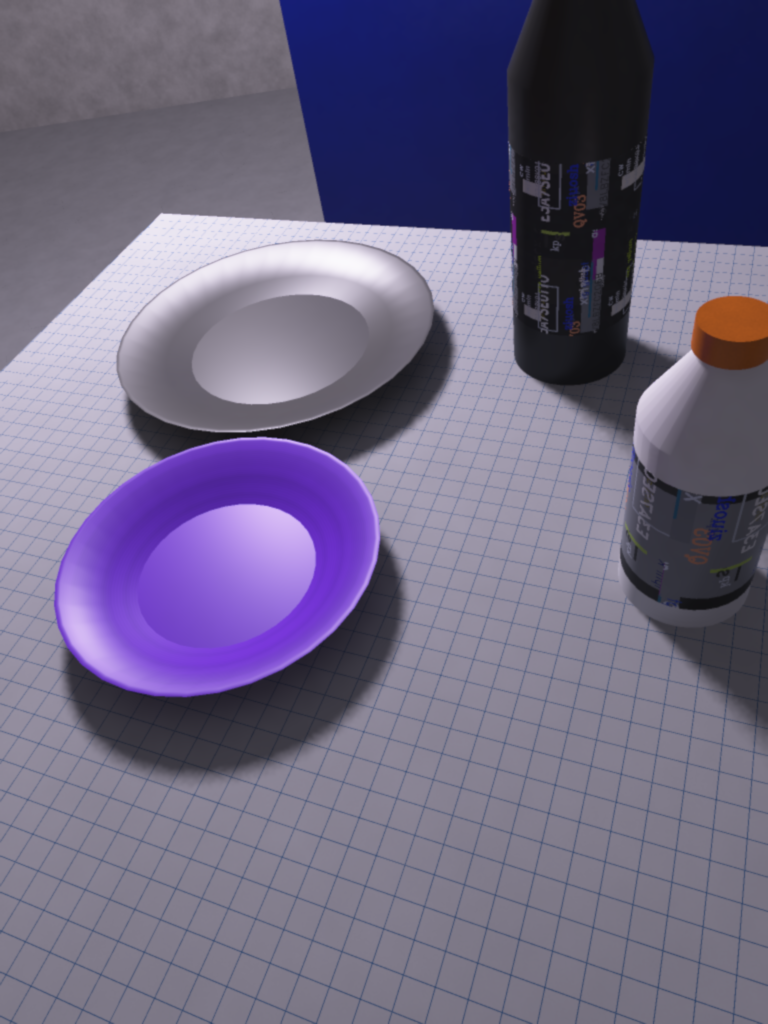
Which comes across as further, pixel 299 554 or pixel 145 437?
pixel 145 437

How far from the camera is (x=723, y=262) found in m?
0.610

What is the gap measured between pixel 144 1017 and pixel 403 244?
57.9cm

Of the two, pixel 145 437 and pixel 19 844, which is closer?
pixel 19 844

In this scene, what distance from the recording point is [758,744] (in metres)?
0.359

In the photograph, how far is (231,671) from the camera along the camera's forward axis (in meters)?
0.403

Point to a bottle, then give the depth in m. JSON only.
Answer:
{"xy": [701, 473], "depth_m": 0.328}

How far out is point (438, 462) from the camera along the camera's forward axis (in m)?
0.507

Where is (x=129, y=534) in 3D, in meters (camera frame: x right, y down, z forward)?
(-0.153, 0.013, 0.486)

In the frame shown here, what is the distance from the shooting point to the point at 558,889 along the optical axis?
330 millimetres

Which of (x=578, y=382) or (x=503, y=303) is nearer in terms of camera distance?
(x=578, y=382)

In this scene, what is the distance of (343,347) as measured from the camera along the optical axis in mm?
597

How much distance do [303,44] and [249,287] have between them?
0.494 metres

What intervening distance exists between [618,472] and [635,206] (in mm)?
152

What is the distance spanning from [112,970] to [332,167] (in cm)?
99.4

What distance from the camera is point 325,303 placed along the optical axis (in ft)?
2.099

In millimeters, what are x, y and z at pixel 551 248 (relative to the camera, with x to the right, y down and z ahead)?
(97, -153, 470)

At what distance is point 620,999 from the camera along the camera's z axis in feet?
0.989
